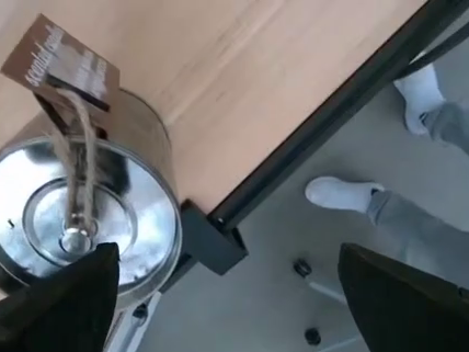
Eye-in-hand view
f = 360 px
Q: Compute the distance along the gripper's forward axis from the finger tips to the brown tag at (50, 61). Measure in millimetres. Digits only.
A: 28
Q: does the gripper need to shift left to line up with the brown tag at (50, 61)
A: yes
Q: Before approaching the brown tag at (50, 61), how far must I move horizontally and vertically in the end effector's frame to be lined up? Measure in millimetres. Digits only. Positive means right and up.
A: (-60, 59)
